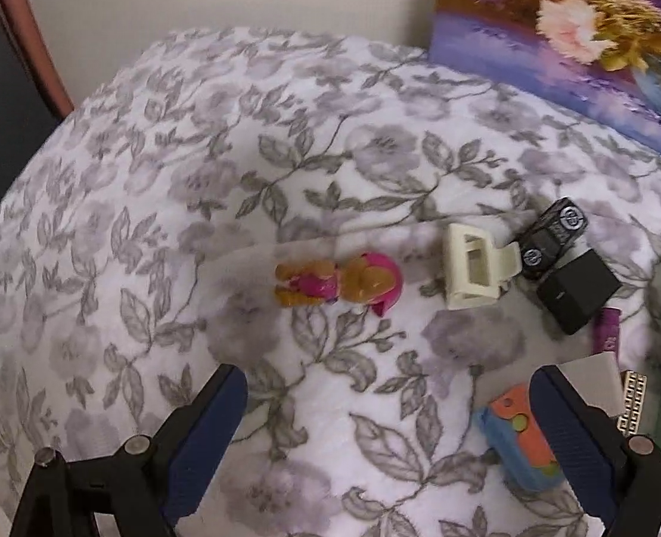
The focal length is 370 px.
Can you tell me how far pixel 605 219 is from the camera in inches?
9.41

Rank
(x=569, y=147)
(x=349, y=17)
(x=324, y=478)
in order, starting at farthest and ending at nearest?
(x=349, y=17), (x=569, y=147), (x=324, y=478)

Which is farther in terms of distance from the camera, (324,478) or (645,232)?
(645,232)

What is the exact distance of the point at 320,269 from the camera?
20.7cm

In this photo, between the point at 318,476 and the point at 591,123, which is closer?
the point at 318,476

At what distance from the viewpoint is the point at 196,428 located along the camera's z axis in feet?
0.267

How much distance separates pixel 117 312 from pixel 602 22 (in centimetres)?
53.0

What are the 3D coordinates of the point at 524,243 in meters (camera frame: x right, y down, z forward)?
(0.139, -0.018, 0.235)

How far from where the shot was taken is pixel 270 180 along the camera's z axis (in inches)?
12.24

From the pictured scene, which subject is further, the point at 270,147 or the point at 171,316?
the point at 270,147

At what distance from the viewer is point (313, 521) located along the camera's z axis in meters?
0.185

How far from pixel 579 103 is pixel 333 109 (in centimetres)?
27.7

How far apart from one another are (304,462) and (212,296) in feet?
0.443

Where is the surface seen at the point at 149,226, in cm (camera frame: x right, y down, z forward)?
(-16.8, -3.7, 30.5)

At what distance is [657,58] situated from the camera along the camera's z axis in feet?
0.692

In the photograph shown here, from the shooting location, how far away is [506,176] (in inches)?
11.17

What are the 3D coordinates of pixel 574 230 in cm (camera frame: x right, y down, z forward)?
(17.5, -2.8, 22.0)

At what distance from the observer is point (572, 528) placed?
0.152 meters

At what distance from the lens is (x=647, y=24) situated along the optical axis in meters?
0.194

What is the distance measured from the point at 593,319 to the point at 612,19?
0.995ft

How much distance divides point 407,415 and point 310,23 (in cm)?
50.3

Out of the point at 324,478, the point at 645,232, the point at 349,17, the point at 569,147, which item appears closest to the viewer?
the point at 324,478

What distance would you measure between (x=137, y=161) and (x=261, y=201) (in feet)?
0.586
